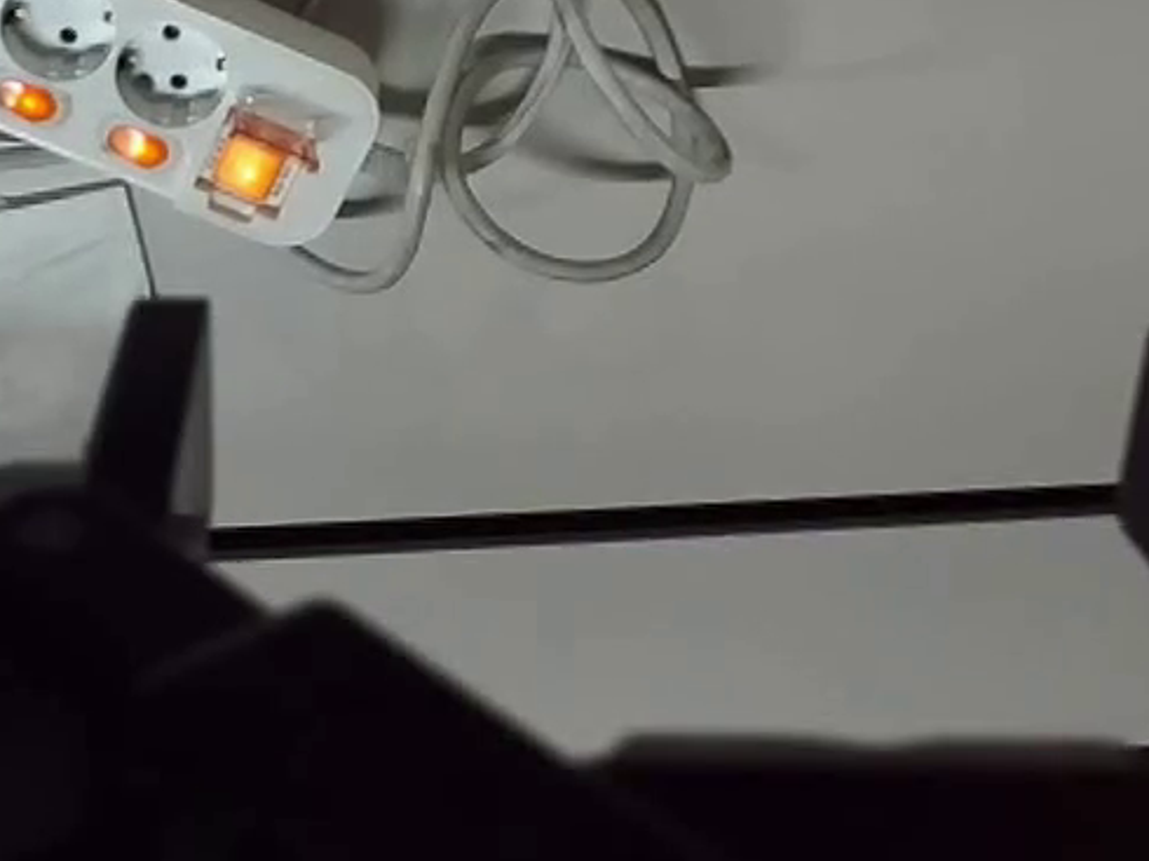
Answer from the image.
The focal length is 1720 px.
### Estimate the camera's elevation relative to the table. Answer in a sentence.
The camera is at 59.3 cm.

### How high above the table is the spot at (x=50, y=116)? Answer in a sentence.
It's 4.6 cm up.

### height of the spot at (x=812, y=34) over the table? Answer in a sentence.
Its height is 0.0 cm.

